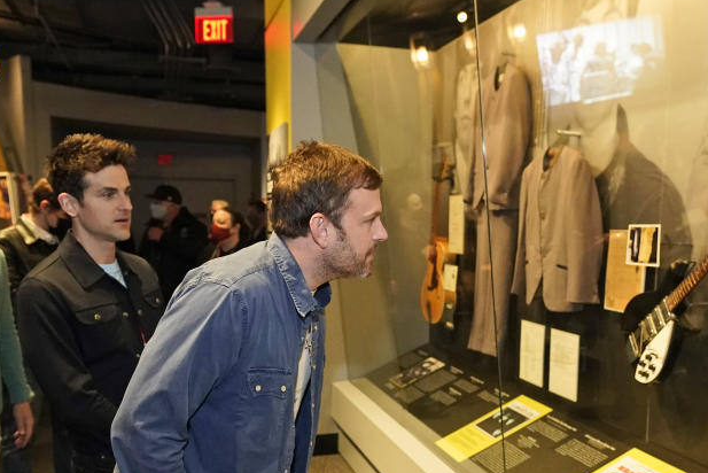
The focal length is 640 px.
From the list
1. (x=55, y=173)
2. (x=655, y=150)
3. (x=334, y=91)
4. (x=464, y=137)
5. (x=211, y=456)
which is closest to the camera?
(x=211, y=456)

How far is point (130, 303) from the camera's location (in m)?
1.82

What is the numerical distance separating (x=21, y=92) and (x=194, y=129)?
2.62 meters

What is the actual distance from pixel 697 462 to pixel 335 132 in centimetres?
274

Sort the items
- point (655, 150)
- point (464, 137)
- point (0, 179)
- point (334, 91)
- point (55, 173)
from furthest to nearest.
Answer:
point (0, 179) > point (334, 91) > point (464, 137) > point (655, 150) > point (55, 173)

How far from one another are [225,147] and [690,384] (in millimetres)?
10692

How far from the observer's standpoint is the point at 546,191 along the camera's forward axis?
2500 mm

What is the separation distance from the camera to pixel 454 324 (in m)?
3.02

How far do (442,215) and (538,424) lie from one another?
1117mm

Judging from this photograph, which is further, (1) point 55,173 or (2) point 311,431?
(1) point 55,173

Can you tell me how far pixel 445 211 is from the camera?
3014mm

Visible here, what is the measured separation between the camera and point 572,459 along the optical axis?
6.84ft

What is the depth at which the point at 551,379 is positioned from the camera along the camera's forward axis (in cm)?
239

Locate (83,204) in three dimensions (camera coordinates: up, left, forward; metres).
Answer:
(0.08, 0.75, 1.82)

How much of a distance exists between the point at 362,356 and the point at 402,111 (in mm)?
1511

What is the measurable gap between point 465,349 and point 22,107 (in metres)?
7.56

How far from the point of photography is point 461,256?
115 inches

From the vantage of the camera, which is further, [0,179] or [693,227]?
[0,179]

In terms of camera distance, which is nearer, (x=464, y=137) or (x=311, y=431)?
(x=311, y=431)

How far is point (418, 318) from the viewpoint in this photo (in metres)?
3.31

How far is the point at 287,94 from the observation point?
13.6ft

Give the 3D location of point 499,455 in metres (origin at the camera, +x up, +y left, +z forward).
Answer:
(-0.80, -0.53, 2.26)

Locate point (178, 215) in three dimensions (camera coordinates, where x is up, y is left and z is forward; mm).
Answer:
(167, 1439, 5342)
